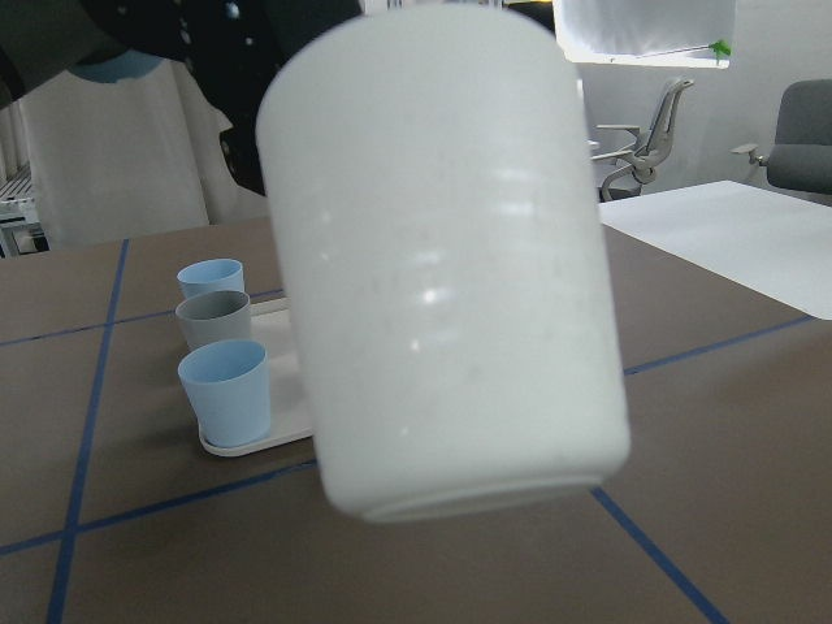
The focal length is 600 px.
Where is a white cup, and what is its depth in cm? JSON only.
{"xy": [423, 135], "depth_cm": 12.9}
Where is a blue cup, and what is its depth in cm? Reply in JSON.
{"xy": [221, 273], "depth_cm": 74.4}
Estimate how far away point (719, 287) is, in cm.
78.8
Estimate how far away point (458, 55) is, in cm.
13.3
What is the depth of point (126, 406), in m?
0.632
